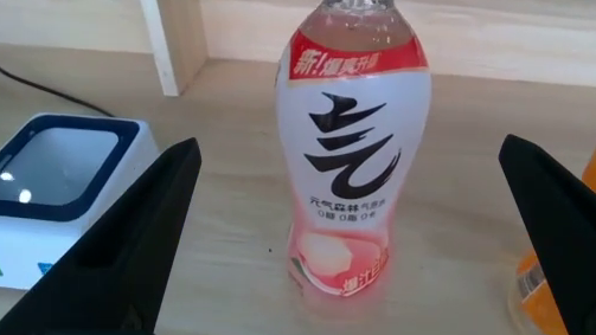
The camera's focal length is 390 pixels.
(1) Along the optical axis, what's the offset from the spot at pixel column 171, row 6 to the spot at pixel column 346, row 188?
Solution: -24.8 cm
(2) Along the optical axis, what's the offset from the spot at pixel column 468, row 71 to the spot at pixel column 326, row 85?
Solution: -33.1 cm
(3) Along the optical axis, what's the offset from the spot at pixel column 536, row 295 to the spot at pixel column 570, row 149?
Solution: 14.9 cm
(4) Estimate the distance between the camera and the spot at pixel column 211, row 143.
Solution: 37.9 cm
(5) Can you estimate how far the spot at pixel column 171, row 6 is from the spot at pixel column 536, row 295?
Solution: 41.2 cm
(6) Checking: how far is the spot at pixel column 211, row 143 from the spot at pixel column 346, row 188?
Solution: 24.3 cm
